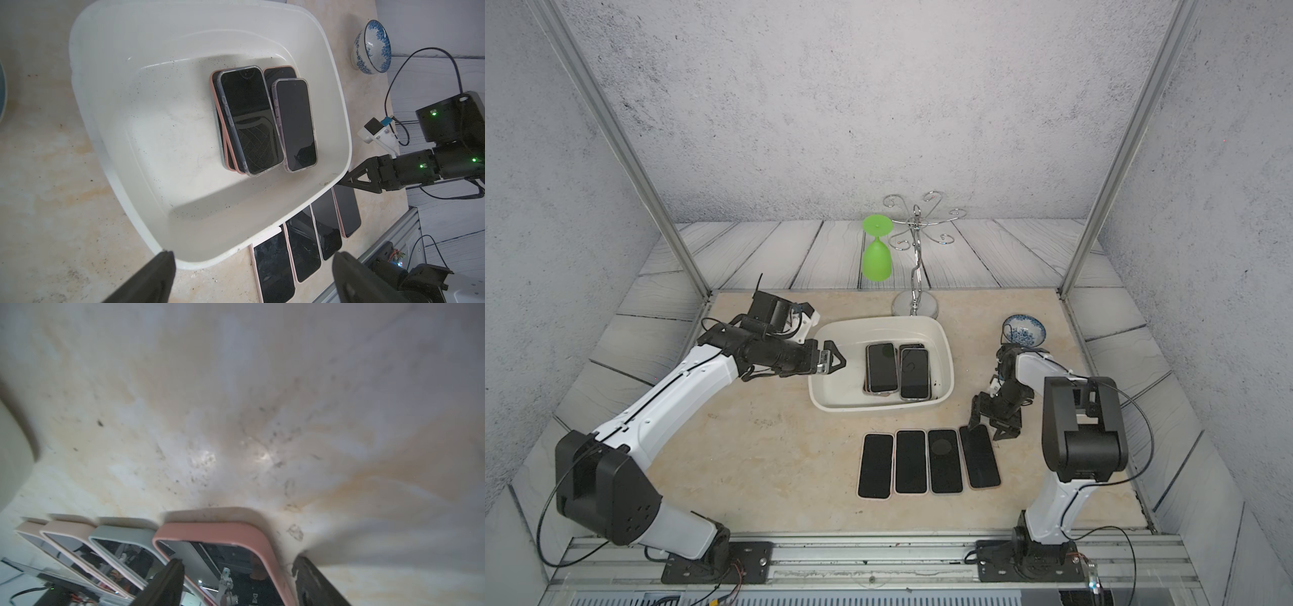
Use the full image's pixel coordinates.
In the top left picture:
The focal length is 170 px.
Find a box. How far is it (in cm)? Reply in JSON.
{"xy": [86, 104], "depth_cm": 14.4}
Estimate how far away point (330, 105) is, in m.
0.319
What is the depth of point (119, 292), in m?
0.061
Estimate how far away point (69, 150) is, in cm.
19.5
